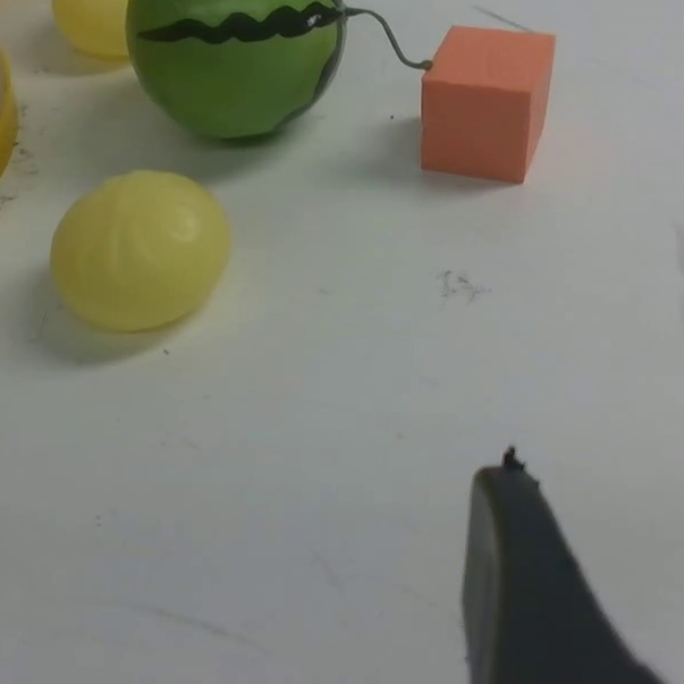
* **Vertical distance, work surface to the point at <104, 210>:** 37 millimeters.
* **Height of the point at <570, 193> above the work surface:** 0 millimeters.
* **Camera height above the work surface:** 220 millimeters.
